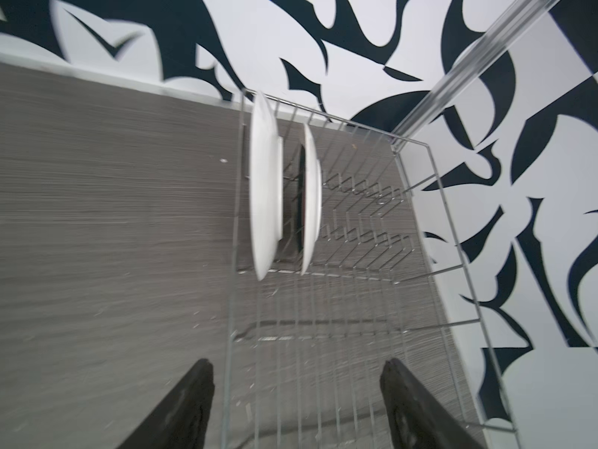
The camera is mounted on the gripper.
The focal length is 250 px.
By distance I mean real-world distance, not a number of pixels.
Measured point to point, the spot at pixel (546, 36) and the spot at pixel (15, 289) are 773 mm apart.
In camera coordinates, the spot at pixel (15, 289) has a depth of 257 mm.
The distance from the camera to the spot at pixel (476, 410) is 414 mm.
Along the camera's viewing axis, the spot at pixel (128, 331) is 280 mm out.
The camera's distance to the spot at pixel (472, 170) comes out to 494 mm.
Looking through the camera, the spot at pixel (546, 36) is about 396 mm away.
